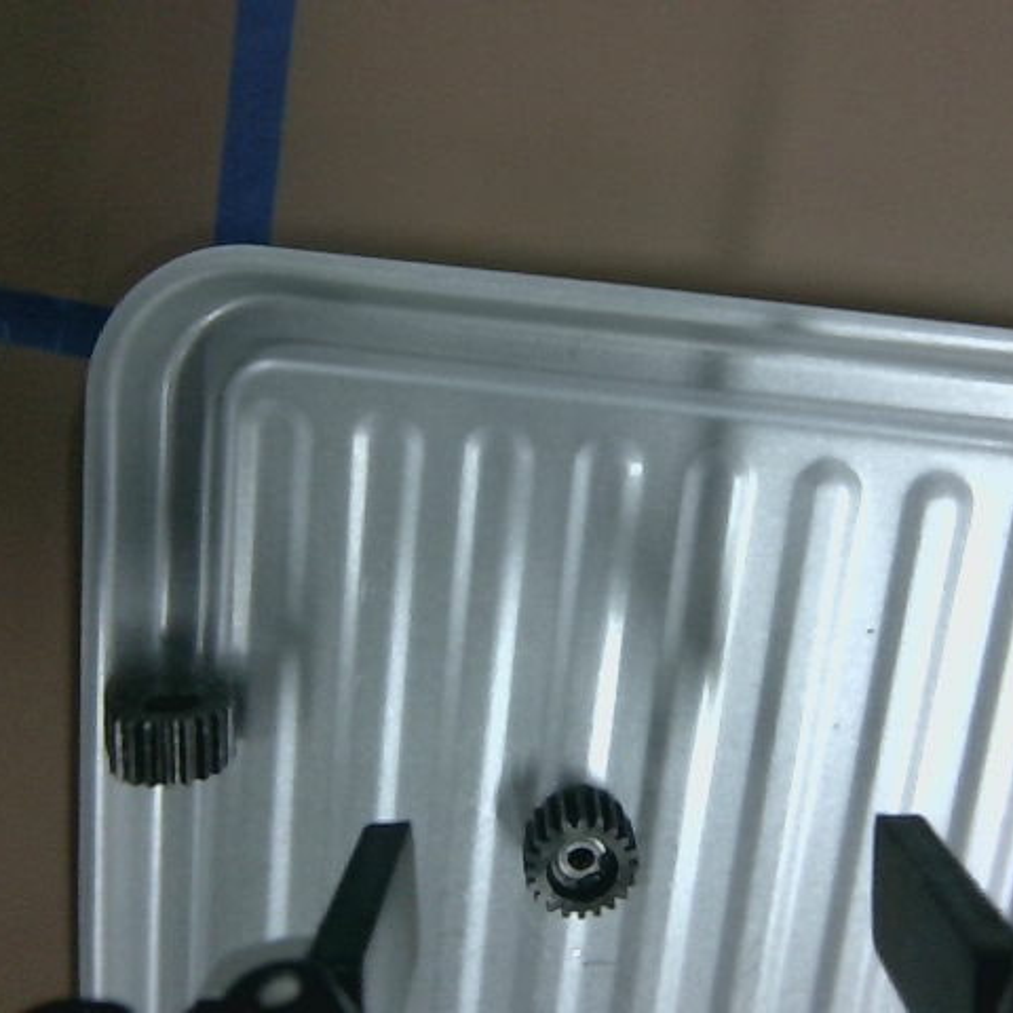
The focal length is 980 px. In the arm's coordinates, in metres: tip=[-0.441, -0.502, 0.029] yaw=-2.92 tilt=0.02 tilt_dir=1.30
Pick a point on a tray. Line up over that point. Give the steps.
Tray: pixel (942, 444)
Going straight down, the gripper lands at: (630, 777)
Offset right in the picture ≈ 0.058 m
Offset up in the picture ≈ 0.065 m
Picture right, in the arm's axes = (cos(yaw), sin(yaw)) = (cos(-2.92), sin(-2.92)) = (-0.976, -0.220)
Picture up, in the arm's axes = (-sin(yaw), cos(yaw)) = (0.220, -0.976)
Move = offset right × picture right + offset up × picture up = 0.058 × (-0.976, -0.220) + 0.065 × (0.220, -0.976) = (-0.042, -0.076) m
Goal = tip + move = (-0.441, -0.502) + (-0.042, -0.076) = (-0.483, -0.578) m
Distance to move = √((-0.042)² + (-0.076)²) = 0.087 m
Lined up to begin with (within 0.02 m)? 0.087 ≥ 0.02, so no
